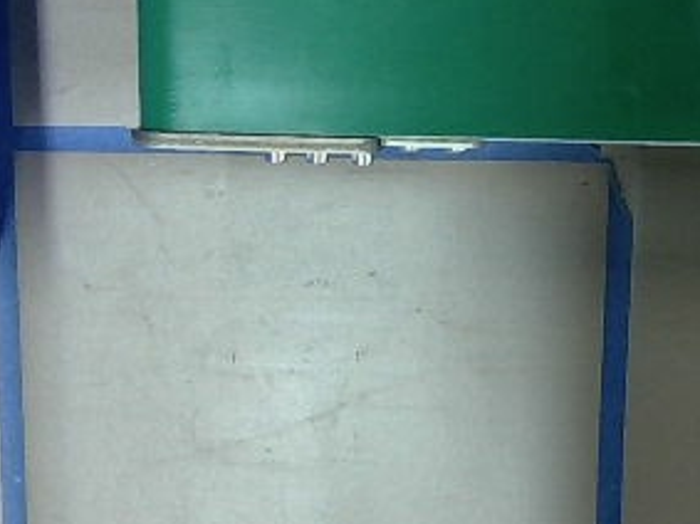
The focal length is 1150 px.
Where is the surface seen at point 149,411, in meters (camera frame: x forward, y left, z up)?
(0.480, 0.079, -0.059)

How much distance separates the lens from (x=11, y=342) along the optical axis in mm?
483

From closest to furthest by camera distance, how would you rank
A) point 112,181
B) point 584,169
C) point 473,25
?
1. point 473,25
2. point 584,169
3. point 112,181

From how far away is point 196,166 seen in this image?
0.457 metres

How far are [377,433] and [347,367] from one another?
30mm

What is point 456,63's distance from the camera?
36.6 cm

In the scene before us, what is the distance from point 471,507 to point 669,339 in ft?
0.346

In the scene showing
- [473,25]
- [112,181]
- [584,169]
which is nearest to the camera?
[473,25]

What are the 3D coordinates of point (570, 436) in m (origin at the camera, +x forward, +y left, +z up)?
(0.457, -0.088, -0.070)

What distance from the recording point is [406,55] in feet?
1.208

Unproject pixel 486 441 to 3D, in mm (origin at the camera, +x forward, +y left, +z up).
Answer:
(462, -55, -72)

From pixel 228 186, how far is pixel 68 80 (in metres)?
0.073

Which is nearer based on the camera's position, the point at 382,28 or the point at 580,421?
the point at 382,28

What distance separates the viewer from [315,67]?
0.373 metres

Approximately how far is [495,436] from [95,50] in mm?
217

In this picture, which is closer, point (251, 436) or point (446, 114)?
point (446, 114)

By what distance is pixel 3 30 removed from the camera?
1.500 ft

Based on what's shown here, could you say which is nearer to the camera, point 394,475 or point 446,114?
point 446,114

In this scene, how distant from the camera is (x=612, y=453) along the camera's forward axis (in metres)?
0.455

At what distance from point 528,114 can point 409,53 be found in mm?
43

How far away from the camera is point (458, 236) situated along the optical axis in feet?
1.467

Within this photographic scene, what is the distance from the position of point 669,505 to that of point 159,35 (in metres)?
0.267

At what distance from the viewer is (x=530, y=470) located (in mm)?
462
